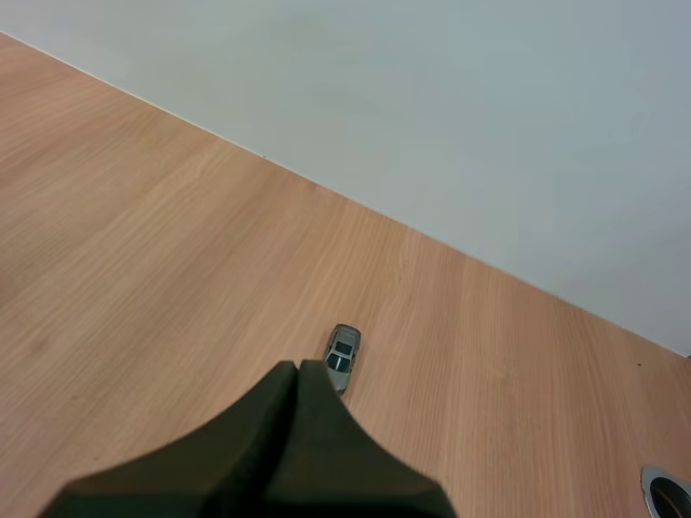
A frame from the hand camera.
Can you tell how far the point at (571, 278) is from the camera? In inches, please. Roughly is fine. Spell it out. Twenty inches.
What's the depth to the car located at (340, 358)? In inches, please. Roughly is fine. Spell it out. Fourteen inches.
what is distance of the point at (357, 158) to the camera
In inches, please. Roughly is fine. Spell it out. Twenty inches.
Depth ordering question: the point at (29, 353) in front of the point at (597, 495) relative to the camera? Yes.
